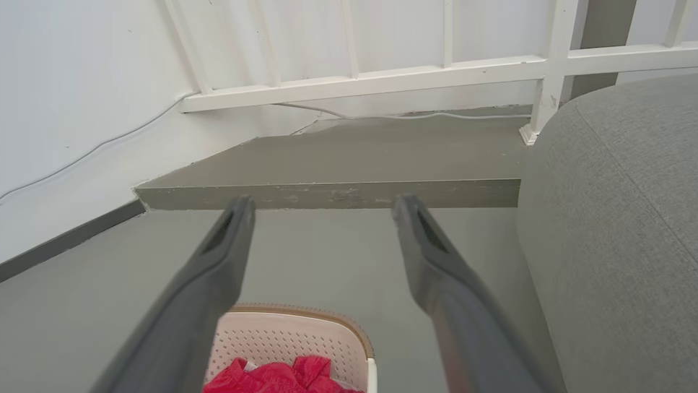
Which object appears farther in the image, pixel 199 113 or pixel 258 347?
pixel 199 113

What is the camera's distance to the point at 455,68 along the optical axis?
732mm

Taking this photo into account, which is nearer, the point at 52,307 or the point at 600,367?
the point at 600,367

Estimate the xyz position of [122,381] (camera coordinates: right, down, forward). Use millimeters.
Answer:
(-37, 30, 55)

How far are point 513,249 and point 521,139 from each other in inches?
10.99

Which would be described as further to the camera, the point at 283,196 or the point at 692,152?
the point at 283,196

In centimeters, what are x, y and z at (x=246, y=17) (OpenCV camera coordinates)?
(-26.1, -46.4, 87.6)

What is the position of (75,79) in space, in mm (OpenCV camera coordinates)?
(-610, -260, 720)

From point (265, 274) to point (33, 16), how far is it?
2.334 ft

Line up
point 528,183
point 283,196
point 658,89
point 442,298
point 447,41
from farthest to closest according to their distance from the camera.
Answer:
point 283,196 → point 447,41 → point 528,183 → point 658,89 → point 442,298

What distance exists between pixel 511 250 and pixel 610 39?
0.564m

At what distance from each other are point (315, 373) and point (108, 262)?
0.616m

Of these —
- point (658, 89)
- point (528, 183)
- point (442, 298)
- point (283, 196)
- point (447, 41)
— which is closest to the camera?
point (442, 298)

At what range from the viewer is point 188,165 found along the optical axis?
969mm

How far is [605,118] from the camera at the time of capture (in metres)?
0.391

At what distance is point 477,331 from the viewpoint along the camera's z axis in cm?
7.0

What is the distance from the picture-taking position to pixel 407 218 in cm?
10.0

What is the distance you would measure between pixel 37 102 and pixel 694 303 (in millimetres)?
1048

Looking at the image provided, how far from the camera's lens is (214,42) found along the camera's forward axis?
861mm

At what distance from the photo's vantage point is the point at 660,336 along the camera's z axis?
10.12 inches

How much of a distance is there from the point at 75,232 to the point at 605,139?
3.581 feet

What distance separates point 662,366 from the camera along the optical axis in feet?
0.821

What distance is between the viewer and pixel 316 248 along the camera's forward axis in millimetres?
744
